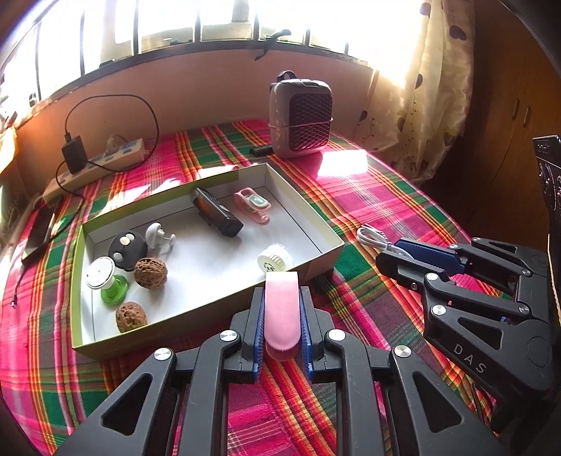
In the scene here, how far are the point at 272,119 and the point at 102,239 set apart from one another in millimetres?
290

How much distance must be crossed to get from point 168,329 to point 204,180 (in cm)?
16.3

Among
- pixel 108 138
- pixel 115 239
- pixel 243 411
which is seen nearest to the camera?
pixel 243 411

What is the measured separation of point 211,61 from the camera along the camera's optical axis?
13.44 inches

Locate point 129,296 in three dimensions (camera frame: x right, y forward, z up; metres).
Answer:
(-0.138, 0.158, -0.053)

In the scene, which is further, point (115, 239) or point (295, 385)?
point (115, 239)

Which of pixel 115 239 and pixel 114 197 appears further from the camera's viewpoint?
pixel 114 197

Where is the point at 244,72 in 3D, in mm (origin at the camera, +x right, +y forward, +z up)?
(-84, 393, 391)

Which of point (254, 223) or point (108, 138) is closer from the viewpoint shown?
point (254, 223)

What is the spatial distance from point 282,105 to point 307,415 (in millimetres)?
354

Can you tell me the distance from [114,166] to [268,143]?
0.994 feet

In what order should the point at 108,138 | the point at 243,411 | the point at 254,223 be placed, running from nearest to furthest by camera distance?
the point at 243,411 < the point at 254,223 < the point at 108,138

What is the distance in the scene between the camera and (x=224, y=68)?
1.205 feet

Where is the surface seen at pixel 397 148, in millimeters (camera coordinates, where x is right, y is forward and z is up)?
(399, 619, 308)

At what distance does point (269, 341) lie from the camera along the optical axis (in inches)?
3.60

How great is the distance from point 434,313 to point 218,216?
0.186 meters

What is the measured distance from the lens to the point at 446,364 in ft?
0.432

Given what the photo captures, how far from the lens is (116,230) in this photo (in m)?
0.199

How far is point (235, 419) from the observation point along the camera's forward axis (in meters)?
0.108

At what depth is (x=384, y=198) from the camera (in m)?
0.296

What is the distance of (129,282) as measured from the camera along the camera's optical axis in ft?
0.549

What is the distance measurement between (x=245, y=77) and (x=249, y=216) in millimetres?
397

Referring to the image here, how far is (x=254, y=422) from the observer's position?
0.353ft
